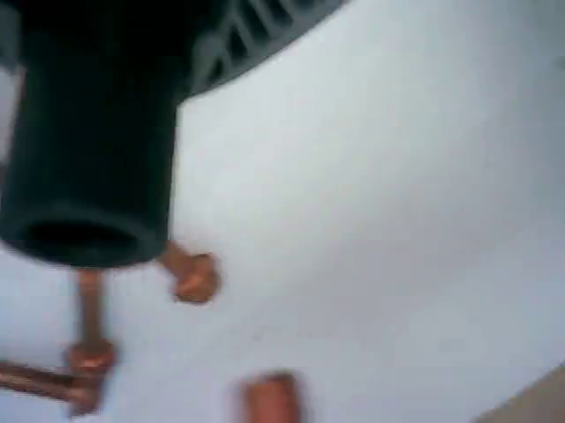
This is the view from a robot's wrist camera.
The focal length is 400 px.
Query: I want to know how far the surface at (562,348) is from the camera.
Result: Approximately 8.9 in
